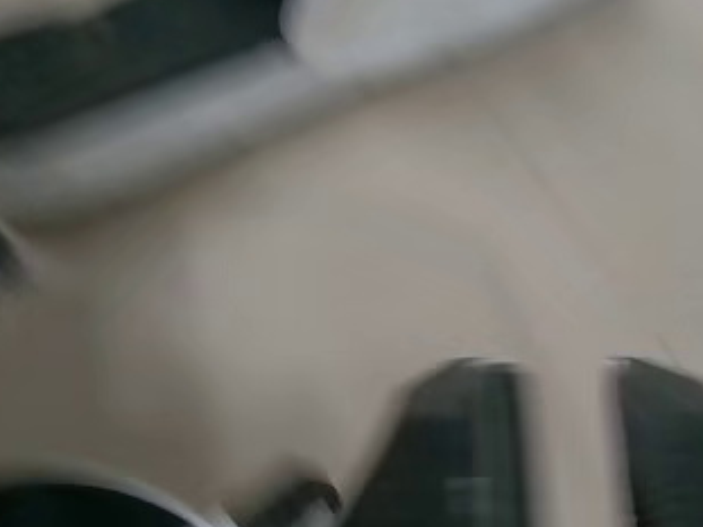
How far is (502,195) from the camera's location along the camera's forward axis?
0.890 feet

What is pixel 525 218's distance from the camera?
0.26 meters

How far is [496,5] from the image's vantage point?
30.4 centimetres

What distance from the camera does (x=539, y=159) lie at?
0.28 meters

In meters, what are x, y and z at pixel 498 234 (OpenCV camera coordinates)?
(0.044, -0.009, 0.262)

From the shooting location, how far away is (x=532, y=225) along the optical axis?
0.858 feet

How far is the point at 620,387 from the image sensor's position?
84 mm

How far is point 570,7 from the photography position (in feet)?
1.06

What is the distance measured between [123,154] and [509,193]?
0.12 metres

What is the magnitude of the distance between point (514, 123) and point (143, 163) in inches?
4.77

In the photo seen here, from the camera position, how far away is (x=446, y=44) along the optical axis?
30.9 cm

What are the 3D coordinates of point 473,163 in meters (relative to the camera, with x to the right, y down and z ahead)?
(0.040, -0.032, 0.282)

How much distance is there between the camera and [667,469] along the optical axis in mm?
69

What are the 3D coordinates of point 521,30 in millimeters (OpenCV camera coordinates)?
(62, -84, 318)

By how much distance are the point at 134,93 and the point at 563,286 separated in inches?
5.76

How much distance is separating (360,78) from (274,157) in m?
0.04
